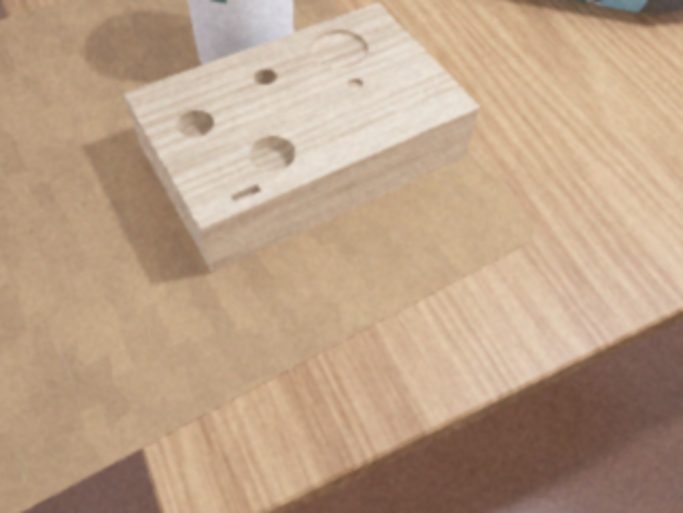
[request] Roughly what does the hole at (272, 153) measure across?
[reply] 0.029 metres.
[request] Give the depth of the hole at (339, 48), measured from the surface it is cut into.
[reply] 0.004 metres.
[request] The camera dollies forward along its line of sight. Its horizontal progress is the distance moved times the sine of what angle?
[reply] 33 deg.
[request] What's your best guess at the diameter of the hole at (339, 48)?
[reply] 0.040 metres.
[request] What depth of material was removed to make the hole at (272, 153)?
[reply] 0.010 metres.
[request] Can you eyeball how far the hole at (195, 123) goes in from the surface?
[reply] 0.013 metres.
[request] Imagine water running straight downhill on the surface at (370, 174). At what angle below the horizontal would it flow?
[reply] 90 deg.
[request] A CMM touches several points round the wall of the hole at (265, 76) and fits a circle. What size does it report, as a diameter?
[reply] 0.016 metres.
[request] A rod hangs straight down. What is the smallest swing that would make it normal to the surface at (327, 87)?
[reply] 0 deg.
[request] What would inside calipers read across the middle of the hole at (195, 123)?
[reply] 0.024 metres.
